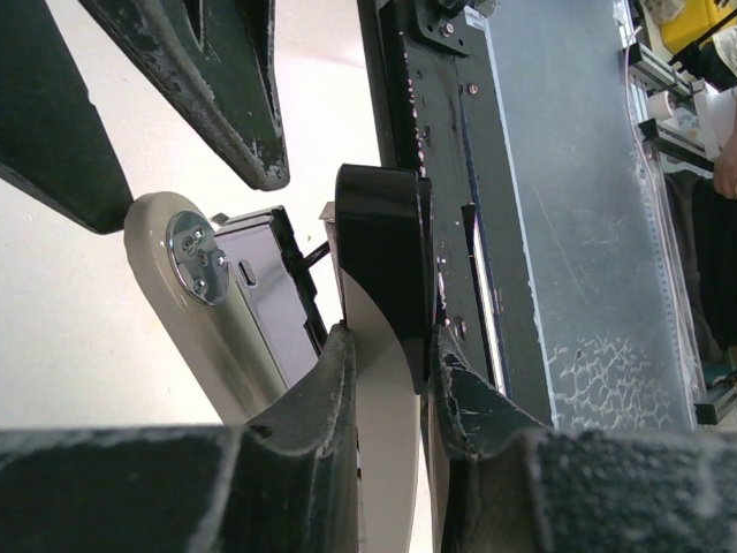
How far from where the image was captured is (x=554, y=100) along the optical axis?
1.785ft

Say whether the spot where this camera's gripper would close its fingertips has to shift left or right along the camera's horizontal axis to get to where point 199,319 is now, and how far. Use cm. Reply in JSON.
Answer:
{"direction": "left", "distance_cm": 5.4}

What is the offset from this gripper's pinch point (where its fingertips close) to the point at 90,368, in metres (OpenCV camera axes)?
(-0.127, 0.021, 0.070)

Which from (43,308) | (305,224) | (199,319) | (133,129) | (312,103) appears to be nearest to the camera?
(199,319)

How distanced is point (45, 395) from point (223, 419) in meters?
0.10

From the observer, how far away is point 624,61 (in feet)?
2.37

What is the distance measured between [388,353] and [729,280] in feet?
3.44

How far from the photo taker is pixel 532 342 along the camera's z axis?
43.0 cm

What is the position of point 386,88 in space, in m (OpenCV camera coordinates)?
(0.015, -0.146, 0.386)

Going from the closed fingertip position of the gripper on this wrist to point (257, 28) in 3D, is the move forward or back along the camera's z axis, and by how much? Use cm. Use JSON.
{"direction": "back", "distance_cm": 3.2}

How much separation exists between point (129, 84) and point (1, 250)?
0.323ft

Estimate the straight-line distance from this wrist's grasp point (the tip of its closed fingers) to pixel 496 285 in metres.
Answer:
0.28

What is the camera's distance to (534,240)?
18.25 inches

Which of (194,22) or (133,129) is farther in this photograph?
(133,129)

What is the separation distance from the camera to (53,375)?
211mm

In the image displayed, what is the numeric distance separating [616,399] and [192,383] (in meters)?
0.45

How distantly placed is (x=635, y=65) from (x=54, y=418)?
0.83 meters

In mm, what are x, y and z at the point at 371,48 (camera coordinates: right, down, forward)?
(3, -174, 382)

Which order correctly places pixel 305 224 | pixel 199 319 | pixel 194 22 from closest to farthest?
pixel 194 22
pixel 199 319
pixel 305 224

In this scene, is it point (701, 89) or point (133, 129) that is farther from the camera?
point (701, 89)

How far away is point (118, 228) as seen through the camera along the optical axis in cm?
14.2

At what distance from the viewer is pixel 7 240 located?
20.9 centimetres

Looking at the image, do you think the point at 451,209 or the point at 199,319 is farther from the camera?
the point at 451,209

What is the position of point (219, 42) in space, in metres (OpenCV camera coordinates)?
(-0.030, -0.048, 0.104)

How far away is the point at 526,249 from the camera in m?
0.45

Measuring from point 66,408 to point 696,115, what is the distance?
3.477 ft

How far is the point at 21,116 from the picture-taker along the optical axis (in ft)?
0.40
